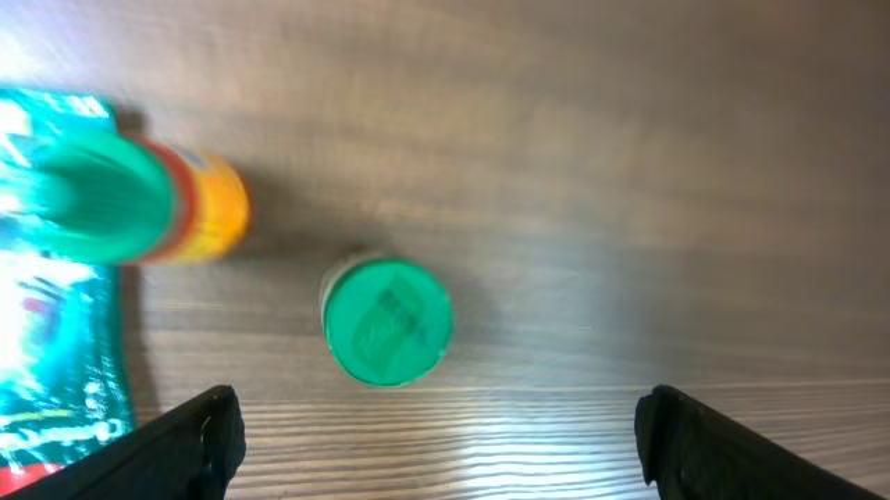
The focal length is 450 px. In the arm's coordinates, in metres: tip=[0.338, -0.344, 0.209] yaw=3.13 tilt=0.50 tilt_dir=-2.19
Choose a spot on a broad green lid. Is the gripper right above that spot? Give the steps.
Broad green lid: pixel (387, 317)
Going straight down, the gripper lands at: (363, 306)
Error right in the picture ≈ 0.011 m
Error up in the picture ≈ -0.006 m
Picture right, in the arm's axes = (cos(yaw), sin(yaw)) = (cos(3.13), sin(3.13)) = (-1.000, 0.012)
Picture up, in the arm's axes = (-sin(yaw), cos(yaw)) = (-0.012, -1.000)
Move = error right * picture right + error up * picture up = 0.011 * (-1.000, 0.012) + (-0.006) * (-0.012, -1.000) = (-0.011, 0.006) m
Goal = tip + move = (0.338, -0.344) + (-0.011, 0.006) = (0.327, -0.338) m
Length of the move = sqrt((-0.011)^2 + 0.006^2) = 0.013 m
Lined up (within 0.02 m)? 0.013 < 0.02, so yes
